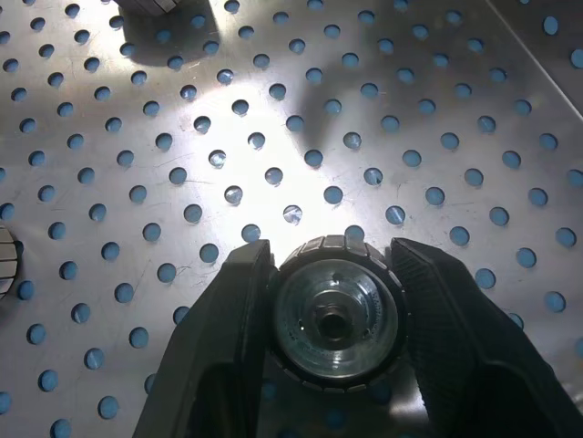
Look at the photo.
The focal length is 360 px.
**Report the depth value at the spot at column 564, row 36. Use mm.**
The photo places the spot at column 564, row 36 at a depth of 126 millimeters.

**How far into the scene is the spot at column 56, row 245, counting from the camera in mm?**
The estimated depth of the spot at column 56, row 245 from the camera is 119 millimeters.

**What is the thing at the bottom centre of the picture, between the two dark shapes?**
It's a round, ridged part with a shiny, clear-looking or metallic face and a dark hole in the middle.

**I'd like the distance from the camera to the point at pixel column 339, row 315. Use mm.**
From the viewpoint of this photo, the point at pixel column 339, row 315 is 92 millimeters away.

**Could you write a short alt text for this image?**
Black gripper around a round part over perforated metal

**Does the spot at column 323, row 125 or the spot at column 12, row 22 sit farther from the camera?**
Ranking the spot at column 323, row 125 and the spot at column 12, row 22 by depth, the farther comes out as the spot at column 12, row 22.

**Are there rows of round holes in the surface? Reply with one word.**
Yes

